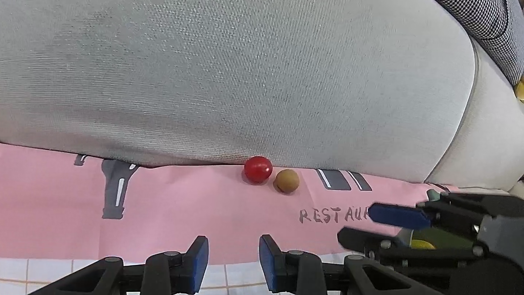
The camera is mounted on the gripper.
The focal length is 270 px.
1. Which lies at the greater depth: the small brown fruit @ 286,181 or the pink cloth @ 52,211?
The farther one is the small brown fruit.
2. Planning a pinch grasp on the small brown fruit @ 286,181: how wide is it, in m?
About 0.031 m.
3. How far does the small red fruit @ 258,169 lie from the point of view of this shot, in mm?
306 mm or so.
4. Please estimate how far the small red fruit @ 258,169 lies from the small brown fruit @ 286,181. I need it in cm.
It comes to 3.6 cm.
